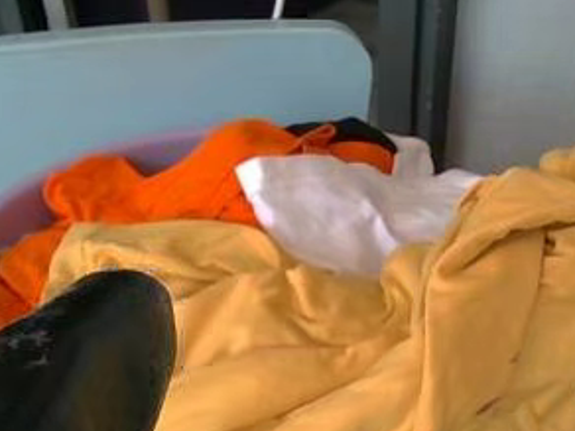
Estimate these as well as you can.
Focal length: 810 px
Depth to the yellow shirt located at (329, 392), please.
12.3 in

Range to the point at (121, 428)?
3.4 in

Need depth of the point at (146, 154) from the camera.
22.9 in

